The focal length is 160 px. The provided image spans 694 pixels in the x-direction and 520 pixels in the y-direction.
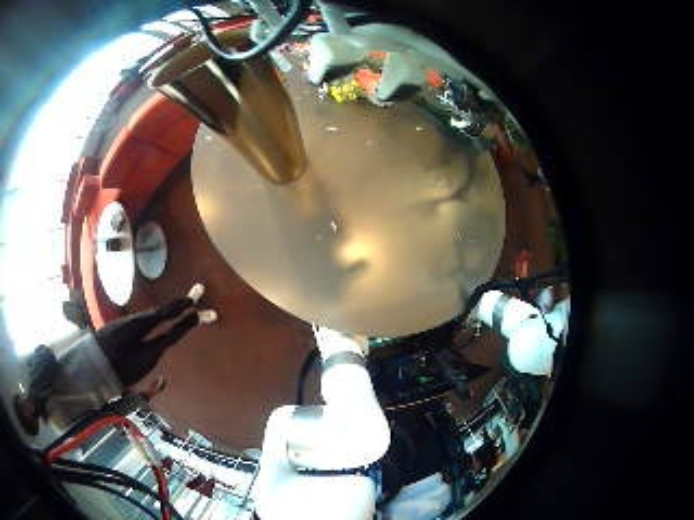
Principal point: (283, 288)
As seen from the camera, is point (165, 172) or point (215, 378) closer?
point (165, 172)

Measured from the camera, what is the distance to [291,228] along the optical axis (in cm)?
31.2

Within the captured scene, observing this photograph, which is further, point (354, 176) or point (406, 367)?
point (406, 367)

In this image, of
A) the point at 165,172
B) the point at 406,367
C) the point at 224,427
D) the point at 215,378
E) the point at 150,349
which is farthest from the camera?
the point at 224,427

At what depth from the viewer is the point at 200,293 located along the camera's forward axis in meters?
1.313

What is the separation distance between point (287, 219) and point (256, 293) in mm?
970

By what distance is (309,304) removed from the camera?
0.341 m

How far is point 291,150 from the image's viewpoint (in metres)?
0.196

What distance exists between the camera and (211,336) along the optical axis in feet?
4.687

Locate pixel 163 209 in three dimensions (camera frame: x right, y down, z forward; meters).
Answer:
(-1.205, -0.818, 1.327)

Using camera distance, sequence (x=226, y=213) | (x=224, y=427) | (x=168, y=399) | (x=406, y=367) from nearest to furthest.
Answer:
1. (x=226, y=213)
2. (x=406, y=367)
3. (x=224, y=427)
4. (x=168, y=399)

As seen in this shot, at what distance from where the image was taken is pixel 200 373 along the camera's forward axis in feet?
5.270

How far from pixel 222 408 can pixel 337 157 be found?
7.989 feet

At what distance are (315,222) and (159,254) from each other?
1.787m

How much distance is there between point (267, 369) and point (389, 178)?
59.17 inches

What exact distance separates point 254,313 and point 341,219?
42.90 inches

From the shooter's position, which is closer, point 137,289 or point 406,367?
point 406,367

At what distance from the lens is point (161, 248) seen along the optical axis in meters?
1.434

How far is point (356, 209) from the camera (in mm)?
274

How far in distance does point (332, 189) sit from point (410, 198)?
0.162m

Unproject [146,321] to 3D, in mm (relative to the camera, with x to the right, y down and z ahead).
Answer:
(-954, 235, 927)

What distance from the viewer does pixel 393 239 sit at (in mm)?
270

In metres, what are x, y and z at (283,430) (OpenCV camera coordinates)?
(0.002, 0.177, 0.162)
